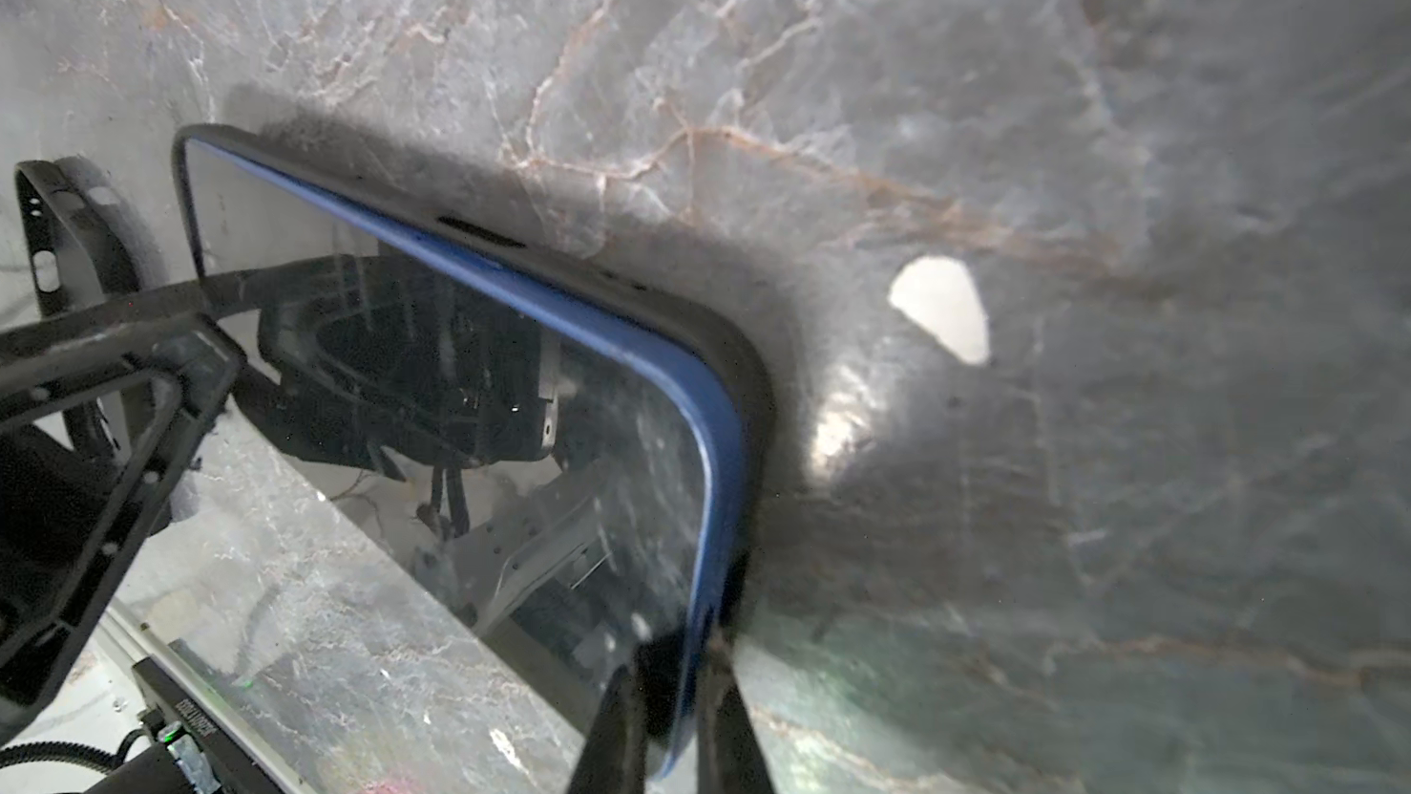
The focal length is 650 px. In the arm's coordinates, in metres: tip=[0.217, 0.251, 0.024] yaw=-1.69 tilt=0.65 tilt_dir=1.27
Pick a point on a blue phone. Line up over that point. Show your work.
Blue phone: at (522, 412)
Spot straight below the gripper: (717, 634)
Error right in the picture ≈ -0.028 m
Error up in the picture ≈ 0.035 m
Picture right, in the arm's axes = (cos(yaw), sin(yaw)) = (cos(-1.69), sin(-1.69)) = (-0.119, -0.993)
Picture up, in the arm's axes = (-sin(yaw), cos(yaw)) = (0.993, -0.119)
Move = error right * picture right + error up * picture up = -0.028 * (-0.119, -0.993) + 0.035 * (0.993, -0.119) = (0.038, 0.024) m
New position = tip + move = (0.217, 0.251) + (0.038, 0.024) = (0.255, 0.275) m
Length of the move = sqrt(0.038^2 + 0.024^2) = 0.045 m
Lined up before the move (within 0.02 m)? 0.045 >= 0.02, so no
